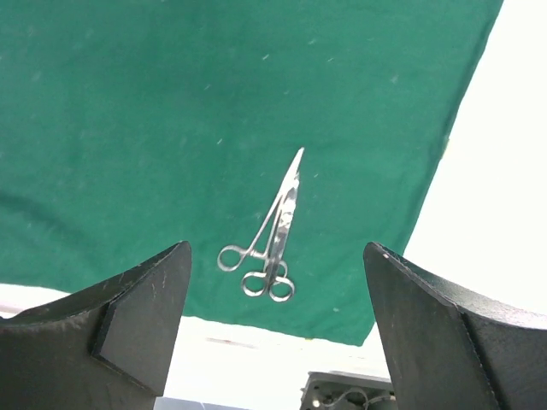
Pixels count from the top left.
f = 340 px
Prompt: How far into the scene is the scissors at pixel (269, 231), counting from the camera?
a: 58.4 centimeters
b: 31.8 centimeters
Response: b

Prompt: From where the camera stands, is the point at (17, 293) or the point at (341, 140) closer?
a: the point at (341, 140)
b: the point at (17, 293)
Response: a

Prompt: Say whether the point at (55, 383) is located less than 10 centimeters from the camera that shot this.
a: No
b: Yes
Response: b

